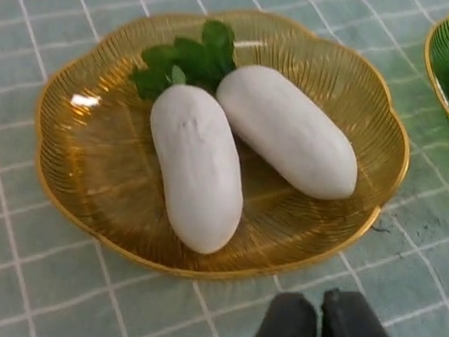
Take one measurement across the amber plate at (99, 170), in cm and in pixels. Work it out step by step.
Actual size ≈ 24.0 cm
Edge pixels: (37, 154), (407, 135)
Size in pixels = sqrt((407 - 37)^2 + (154 - 135)^2) = 370 px
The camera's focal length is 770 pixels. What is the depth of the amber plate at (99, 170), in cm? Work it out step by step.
Depth = focal length * actual size / size in pixels = 770 * 24.0 / 370 = 49.9 cm
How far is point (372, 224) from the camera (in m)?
0.51
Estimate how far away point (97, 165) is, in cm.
51.8
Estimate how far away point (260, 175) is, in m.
0.53
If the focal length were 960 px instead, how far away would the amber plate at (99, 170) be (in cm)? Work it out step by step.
Depth = focal length * actual size / size in pixels = 960 * 24.0 / 370 = 62.3 cm
